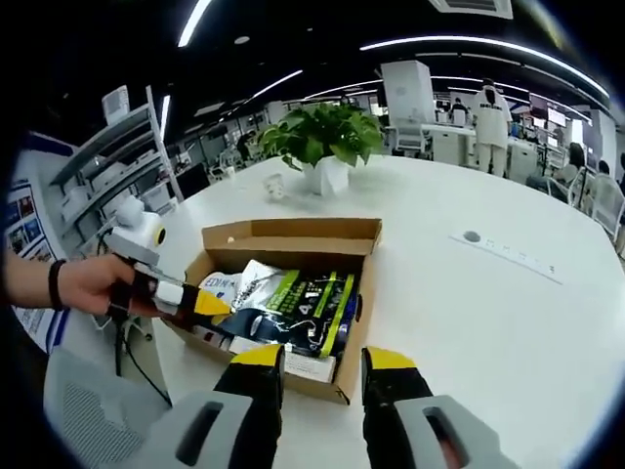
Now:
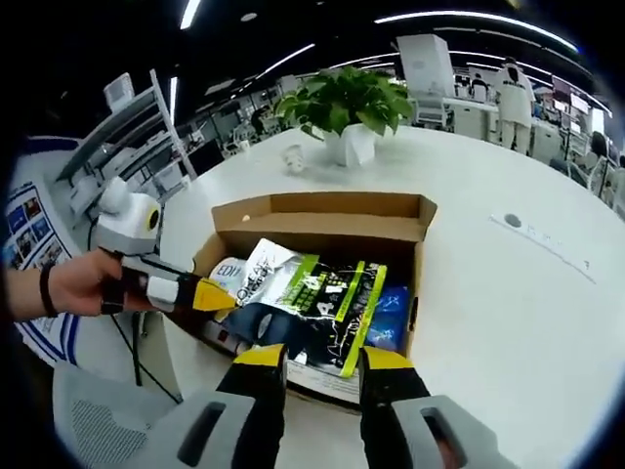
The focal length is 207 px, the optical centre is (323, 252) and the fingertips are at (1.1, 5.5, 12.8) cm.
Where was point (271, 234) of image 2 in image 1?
[252, 251]
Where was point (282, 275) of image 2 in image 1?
[269, 285]
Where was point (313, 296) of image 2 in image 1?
[296, 301]
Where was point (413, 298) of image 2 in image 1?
[358, 297]
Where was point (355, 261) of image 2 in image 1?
[329, 272]
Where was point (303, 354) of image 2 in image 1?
[289, 344]
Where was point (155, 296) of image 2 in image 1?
[163, 299]
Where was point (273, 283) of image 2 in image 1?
[262, 292]
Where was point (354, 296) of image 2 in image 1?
[328, 298]
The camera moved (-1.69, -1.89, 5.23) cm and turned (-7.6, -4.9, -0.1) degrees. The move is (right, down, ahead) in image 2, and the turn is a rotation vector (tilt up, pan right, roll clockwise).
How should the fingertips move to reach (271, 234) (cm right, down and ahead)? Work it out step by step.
In image 1: (252, 251)
Lens distortion: small
With the camera's turn undone = (252, 251) rotated by (7.6, 4.9, 0.1) degrees = (271, 224)
Shift in y = 224 - 234 = -10 px
Pixels from centre = 224 - 252 = -28 px
Depth = (focal length * move down - pixels from centre * move ahead) / shift = (207 * (-1.89) - (-28) * 5.23) / (-10) = (-391.23 - (-146.44)) / (-10) = -244.79 / (-10) = 24.5 cm
Right of the camera = (x - centre x) * depth / focal length = (271 - 323) * 24.5 / 207 = -6.2 cm
Down from the camera = (y - centre y) * depth / focal length = (234 - 252) * 24.5 / 207 = -2.1 cm
Offset = (right, down, depth) - fingertips = (-6.2, -2.1, 24.5) - (1.1, 5.5, 12.8) = (-7.3, -7.6, 11.7) cm
Between the fingers? no
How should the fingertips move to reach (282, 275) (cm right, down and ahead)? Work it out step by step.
In image 1: (269, 285)
Lens distortion: small
With the camera's turn undone = (269, 285) rotated by (7.6, 4.9, 0.1) degrees = (288, 257)
Shift in y = 257 - 275 = -18 px
Pixels from centre = 257 - 252 = 5 px
Depth = (focal length * move down - pixels from centre * move ahead) / shift = (207 * (-1.89) - 5 * 5.23) / (-18) = (-391.23 - 26.15) / (-18) = -417.38 / (-18) = 23.2 cm
Right of the camera = (x - centre x) * depth / focal length = (282 - 323) * 23.2 / 207 = -4.6 cm
Down from the camera = (y - centre y) * depth / focal length = (275 - 252) * 23.2 / 207 = 2.6 cm
Offset = (right, down, depth) - fingertips = (-4.6, 2.6, 23.2) - (1.1, 5.5, 12.8) = (-5.7, -2.9, 10.4) cm
Between the fingers? no
